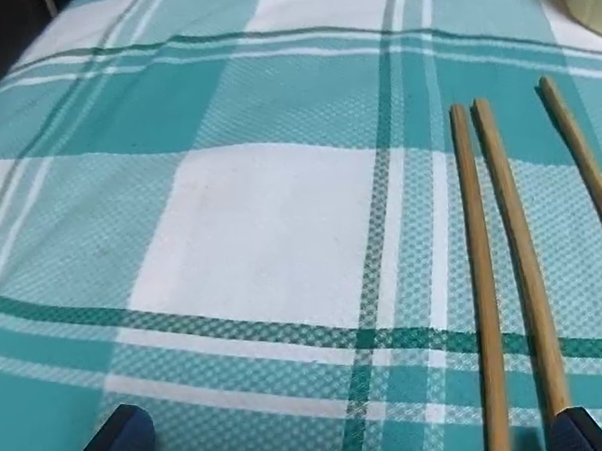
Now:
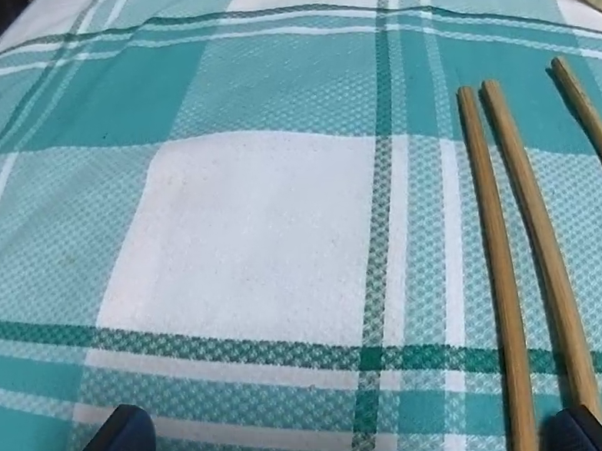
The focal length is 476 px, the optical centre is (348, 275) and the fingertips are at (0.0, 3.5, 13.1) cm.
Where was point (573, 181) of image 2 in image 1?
[552, 189]
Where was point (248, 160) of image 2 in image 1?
[264, 169]
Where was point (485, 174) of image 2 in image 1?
[471, 183]
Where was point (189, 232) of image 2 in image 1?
[211, 230]
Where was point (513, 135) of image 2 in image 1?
[499, 148]
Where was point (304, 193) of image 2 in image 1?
[312, 198]
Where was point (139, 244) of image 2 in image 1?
[167, 240]
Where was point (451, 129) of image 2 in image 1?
[443, 143]
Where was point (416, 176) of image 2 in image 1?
[410, 184]
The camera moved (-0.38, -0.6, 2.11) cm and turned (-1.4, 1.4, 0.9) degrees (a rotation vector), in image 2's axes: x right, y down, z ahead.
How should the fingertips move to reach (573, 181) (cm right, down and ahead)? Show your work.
Same point in image 1: (552, 189)
Lens distortion: too large to triangulate
Depth ≈ 14.7 cm
Right of the camera ≈ 7.7 cm
Down from the camera ≈ -3.2 cm
From the fingertips = (right, down, depth) - fingertips = (7.7, -3.2, 14.7) - (0.0, 3.5, 13.1) = (7.7, -6.7, 1.6) cm
Between the fingers? no
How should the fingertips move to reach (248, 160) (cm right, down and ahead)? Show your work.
Same point in image 1: (264, 169)
Lens distortion: small
Without the rotation = (264, 169) rotated by (1.4, -1.4, -0.9) degrees = (250, 158)
Parallax in x = 250 - 248 = 2 px, too small to triangulate
Depth ≈ 15.4 cm
Right of the camera ≈ -3.4 cm
Down from the camera ≈ -3.9 cm
From the fingertips = (right, down, depth) - fingertips = (-3.4, -3.9, 15.4) - (0.0, 3.5, 13.1) = (-3.4, -7.4, 2.3) cm
Between the fingers? no
